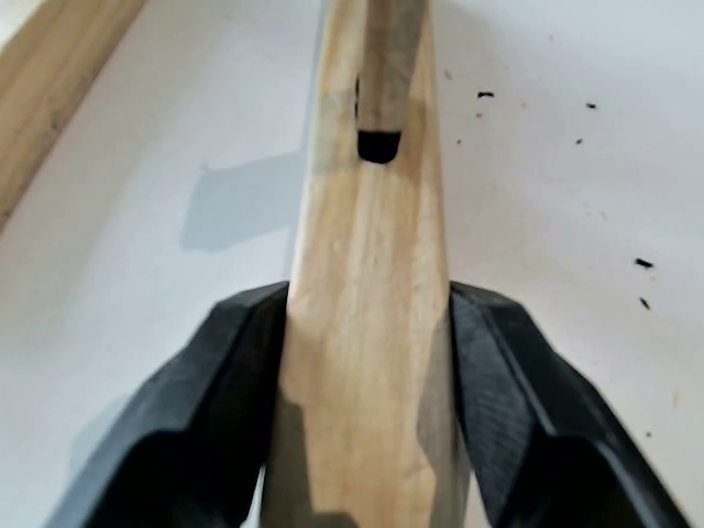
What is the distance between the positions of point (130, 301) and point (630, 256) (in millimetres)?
158

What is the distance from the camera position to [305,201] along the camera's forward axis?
0.10m

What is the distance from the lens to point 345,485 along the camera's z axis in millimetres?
69

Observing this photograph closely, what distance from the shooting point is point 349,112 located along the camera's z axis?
0.10m

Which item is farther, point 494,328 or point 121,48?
point 121,48

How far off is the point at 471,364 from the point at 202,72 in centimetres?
14.5

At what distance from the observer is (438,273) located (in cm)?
8.7

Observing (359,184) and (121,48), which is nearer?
(359,184)

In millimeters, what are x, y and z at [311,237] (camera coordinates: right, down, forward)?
(-12, -12, 90)

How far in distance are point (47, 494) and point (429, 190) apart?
123mm

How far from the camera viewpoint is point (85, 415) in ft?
0.28

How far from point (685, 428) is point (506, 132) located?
0.11 metres

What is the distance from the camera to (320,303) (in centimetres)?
8.3

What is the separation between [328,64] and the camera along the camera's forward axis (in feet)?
0.37

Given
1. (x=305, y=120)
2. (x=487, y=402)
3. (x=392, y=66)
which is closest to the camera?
(x=487, y=402)

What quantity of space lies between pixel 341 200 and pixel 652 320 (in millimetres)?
101

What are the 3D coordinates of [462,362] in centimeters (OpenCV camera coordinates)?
(2.4, 1.9, 7.7)

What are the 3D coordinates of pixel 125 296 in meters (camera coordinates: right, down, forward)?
(-0.068, 0.005, 0.099)

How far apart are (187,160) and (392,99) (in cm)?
7.4

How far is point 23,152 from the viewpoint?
108mm

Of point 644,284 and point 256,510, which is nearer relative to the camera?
point 256,510

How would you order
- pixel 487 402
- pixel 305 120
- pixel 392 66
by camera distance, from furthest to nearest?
1. pixel 305 120
2. pixel 392 66
3. pixel 487 402

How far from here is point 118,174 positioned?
114mm
